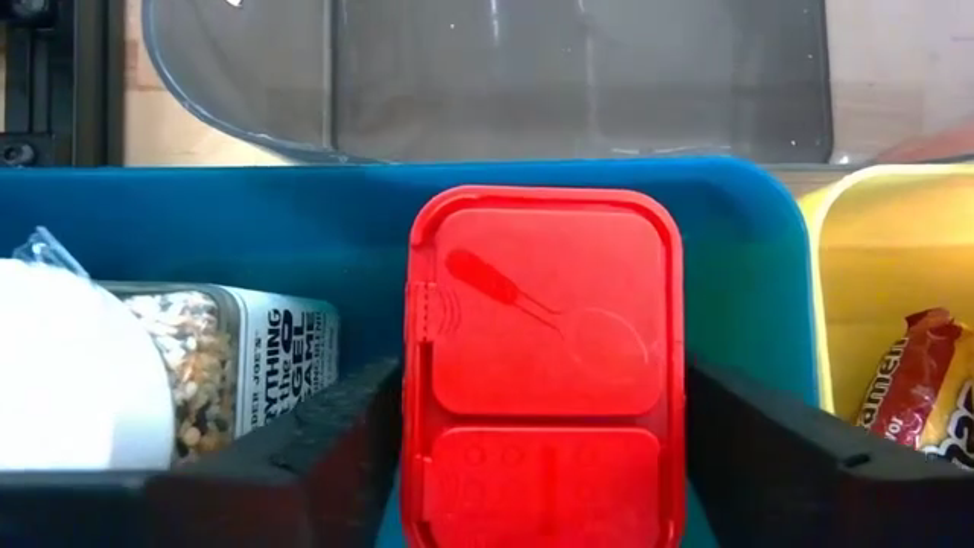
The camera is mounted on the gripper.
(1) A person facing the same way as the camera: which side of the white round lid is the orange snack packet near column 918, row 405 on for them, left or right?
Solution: right
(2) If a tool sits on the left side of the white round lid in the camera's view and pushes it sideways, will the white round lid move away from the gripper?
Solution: no
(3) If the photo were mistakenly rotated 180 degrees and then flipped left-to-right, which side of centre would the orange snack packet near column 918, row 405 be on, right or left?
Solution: right
